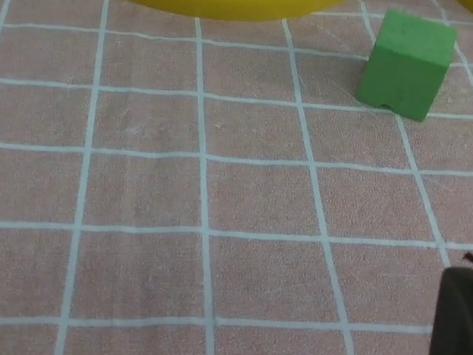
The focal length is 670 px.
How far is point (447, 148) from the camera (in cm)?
31.8
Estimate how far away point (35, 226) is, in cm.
24.8
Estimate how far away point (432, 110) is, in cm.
33.6
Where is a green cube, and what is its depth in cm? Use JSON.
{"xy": [411, 56], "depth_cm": 30.9}
